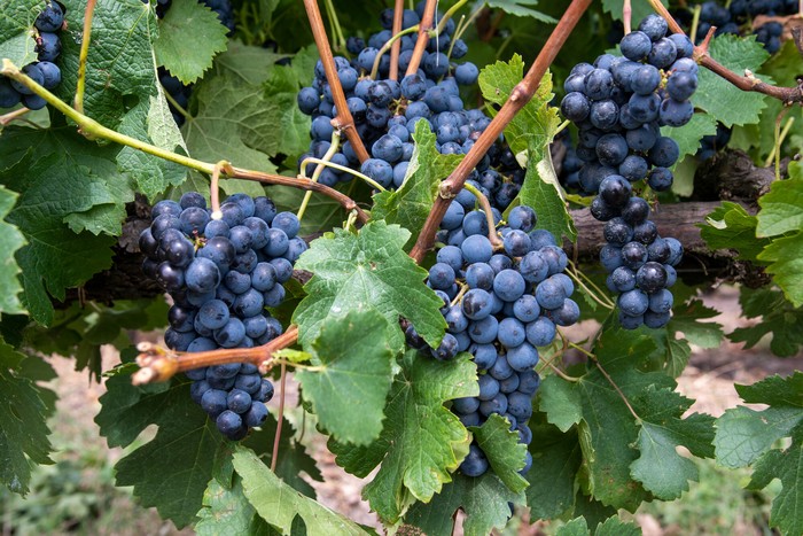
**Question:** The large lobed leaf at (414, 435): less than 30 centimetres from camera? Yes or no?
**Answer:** no

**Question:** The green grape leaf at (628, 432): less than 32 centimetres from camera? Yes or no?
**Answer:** no

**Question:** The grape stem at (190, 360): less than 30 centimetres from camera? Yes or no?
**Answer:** no

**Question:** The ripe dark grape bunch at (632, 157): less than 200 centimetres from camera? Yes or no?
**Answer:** yes

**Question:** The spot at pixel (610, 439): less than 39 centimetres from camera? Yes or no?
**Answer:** no

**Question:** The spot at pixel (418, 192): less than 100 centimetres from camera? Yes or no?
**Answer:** yes

